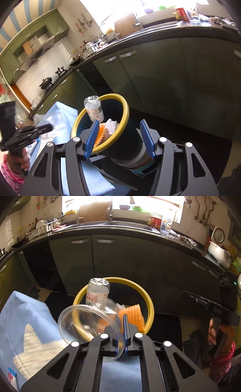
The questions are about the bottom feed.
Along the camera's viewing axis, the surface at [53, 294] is 40 inches out.
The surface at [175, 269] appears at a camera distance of 20 inches.
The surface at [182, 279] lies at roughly 21 inches from the camera.
